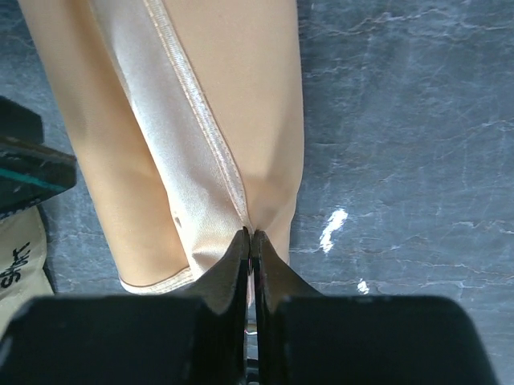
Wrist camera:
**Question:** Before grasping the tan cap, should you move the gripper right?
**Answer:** Nope.

